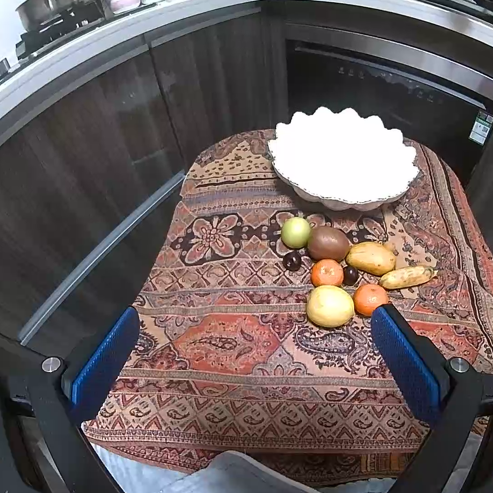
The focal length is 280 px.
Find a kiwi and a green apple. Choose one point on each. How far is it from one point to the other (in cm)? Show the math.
Kiwi: at (327, 242), depth ≈ 38.8 cm
Green apple: at (295, 231), depth ≈ 41.7 cm
Offset in the image plane ≈ 4.6 cm
Depth offset = 41.7 − 38.8 = 2.9 cm
Straight-line distance = √(offset in the image plane² + depth offset²) = √(4.6² + 2.9²) = 5.4 cm
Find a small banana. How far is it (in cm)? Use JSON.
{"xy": [414, 275], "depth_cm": 35.8}
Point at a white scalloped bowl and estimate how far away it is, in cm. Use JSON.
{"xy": [333, 143], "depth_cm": 57.0}
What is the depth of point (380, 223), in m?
0.452
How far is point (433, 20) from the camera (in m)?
0.368
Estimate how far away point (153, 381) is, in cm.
28.2
